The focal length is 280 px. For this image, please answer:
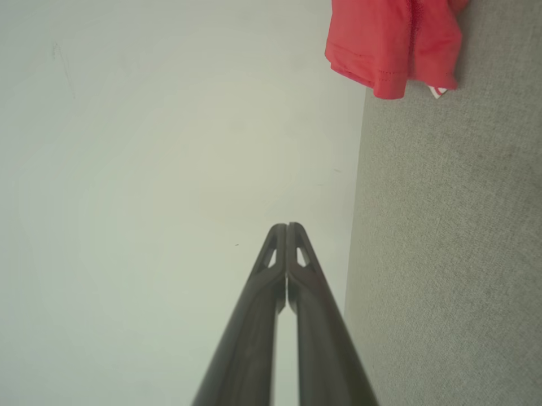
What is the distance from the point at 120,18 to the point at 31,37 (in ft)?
0.589

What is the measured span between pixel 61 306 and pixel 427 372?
37.80 inches

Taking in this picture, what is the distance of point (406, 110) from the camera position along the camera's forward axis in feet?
0.870

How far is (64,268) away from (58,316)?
7.45 inches

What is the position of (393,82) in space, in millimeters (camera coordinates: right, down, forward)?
(97, -96, 216)

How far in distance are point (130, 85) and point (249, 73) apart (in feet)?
0.768

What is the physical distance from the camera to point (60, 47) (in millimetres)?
555

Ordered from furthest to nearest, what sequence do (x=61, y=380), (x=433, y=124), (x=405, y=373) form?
(x=61, y=380), (x=405, y=373), (x=433, y=124)

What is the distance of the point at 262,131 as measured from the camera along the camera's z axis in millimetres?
586

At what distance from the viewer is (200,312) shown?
778 mm

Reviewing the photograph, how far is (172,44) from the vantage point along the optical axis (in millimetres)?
541

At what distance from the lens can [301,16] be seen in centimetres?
50.4

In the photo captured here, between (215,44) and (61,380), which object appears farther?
(61,380)

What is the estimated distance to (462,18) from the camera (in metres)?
0.180

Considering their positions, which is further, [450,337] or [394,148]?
[394,148]

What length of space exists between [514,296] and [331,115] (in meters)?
0.485

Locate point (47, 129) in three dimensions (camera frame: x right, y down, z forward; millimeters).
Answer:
(-467, -152, 618)

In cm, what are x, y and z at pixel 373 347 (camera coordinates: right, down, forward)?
(14.5, 20.5, 36.3)

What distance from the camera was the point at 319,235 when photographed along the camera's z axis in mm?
667

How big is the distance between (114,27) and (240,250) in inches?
20.03

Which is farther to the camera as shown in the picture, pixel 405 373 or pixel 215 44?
pixel 215 44

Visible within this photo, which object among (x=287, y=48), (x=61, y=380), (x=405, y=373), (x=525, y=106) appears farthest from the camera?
(x=61, y=380)

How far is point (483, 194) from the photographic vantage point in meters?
0.159
